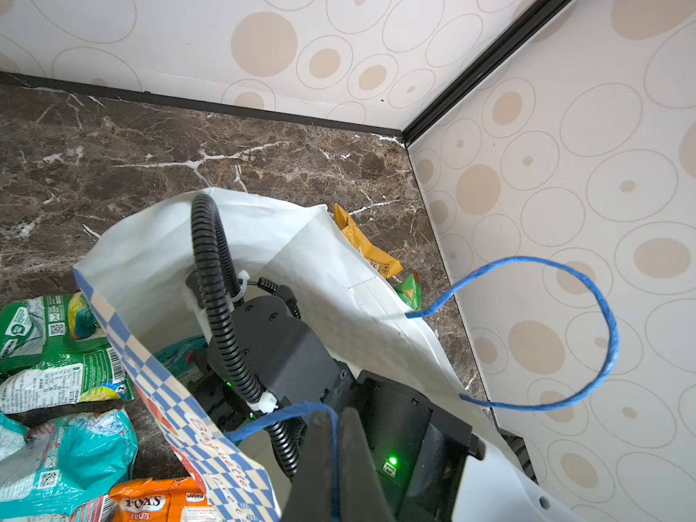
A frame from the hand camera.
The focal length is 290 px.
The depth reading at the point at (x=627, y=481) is 533 millimetres.
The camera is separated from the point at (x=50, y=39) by 349 millimetres.
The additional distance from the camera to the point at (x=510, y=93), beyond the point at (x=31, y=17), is 282 millimetres.
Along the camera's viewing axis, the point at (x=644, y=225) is 480 millimetres out.
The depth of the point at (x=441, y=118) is 730 millimetres.
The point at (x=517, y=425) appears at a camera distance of 674 millimetres.
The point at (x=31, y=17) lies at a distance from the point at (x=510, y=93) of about 757 millimetres.
